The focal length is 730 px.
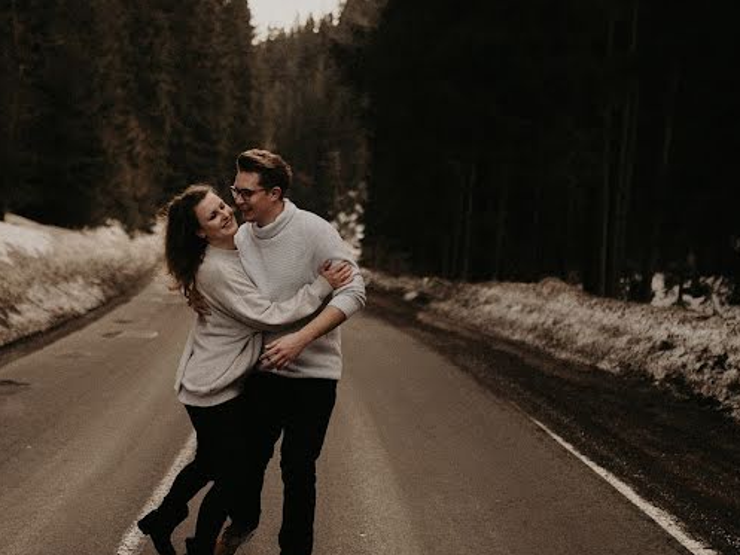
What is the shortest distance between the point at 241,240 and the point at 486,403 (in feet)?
18.9

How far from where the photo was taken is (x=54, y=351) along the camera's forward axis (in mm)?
10765

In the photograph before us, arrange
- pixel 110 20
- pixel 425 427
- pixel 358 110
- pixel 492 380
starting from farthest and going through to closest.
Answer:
pixel 110 20, pixel 358 110, pixel 492 380, pixel 425 427

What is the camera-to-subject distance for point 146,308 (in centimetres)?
1763

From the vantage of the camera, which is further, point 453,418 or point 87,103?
point 87,103

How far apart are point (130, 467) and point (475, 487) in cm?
273

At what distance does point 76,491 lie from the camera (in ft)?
16.3

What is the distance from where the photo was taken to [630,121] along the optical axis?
16.5 meters

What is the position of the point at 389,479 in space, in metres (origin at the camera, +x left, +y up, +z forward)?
(-0.15, -1.61, 5.78)

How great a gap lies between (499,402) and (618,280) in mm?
9028

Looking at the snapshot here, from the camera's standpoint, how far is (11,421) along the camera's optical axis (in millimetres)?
6656

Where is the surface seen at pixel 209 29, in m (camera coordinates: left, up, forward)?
(14.10, 21.59, 63.56)

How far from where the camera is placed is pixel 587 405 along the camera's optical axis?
8.99 m

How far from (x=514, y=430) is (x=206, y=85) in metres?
59.7

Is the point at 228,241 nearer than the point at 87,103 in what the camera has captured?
Yes

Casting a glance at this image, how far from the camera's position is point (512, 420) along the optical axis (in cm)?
804

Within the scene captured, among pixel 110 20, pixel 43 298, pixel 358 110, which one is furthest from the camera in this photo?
pixel 110 20

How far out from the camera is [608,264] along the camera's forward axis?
17425mm

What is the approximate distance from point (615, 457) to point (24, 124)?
25.7 m

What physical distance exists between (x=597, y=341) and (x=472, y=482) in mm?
7695

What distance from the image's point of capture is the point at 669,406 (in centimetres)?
909

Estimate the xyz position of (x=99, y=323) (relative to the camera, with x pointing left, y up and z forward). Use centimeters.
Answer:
(563, -95, 1451)

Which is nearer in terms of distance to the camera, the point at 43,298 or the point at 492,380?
the point at 492,380
